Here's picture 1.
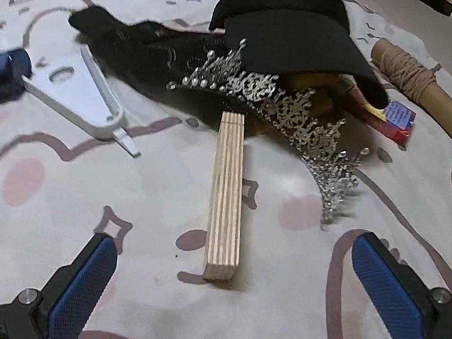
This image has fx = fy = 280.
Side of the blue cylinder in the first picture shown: left.
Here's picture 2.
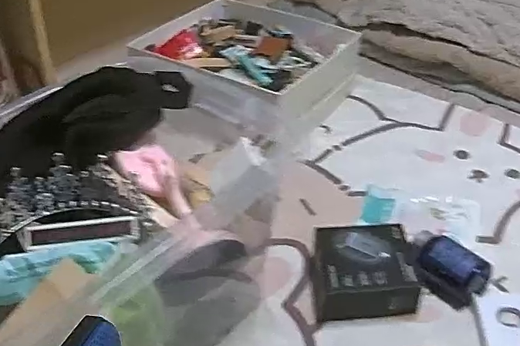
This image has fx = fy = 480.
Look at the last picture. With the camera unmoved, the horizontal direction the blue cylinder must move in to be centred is left.
